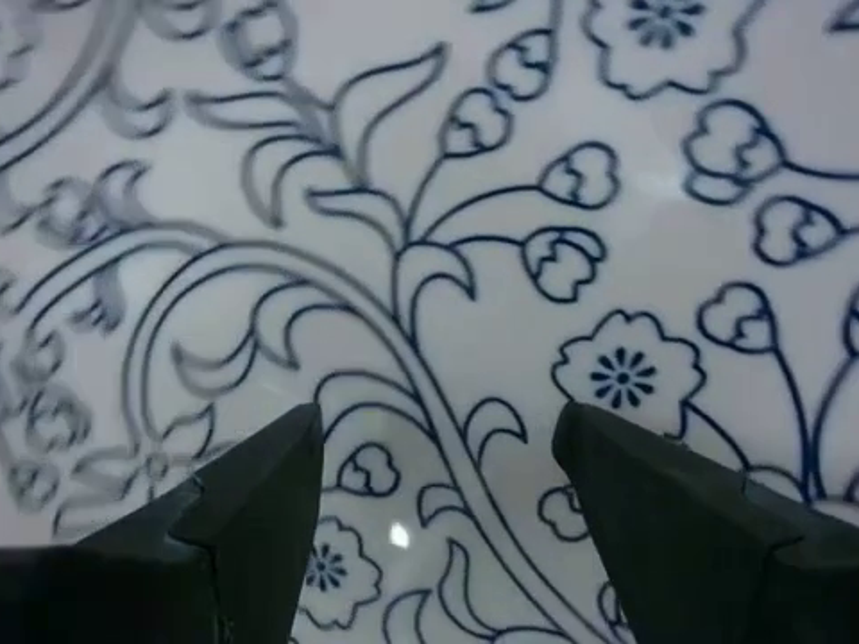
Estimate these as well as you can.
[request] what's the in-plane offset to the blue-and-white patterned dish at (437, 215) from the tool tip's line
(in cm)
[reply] 0.2 centimeters left and 3.7 centimeters up.
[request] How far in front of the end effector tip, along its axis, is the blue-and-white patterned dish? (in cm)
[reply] 1.8 centimeters.
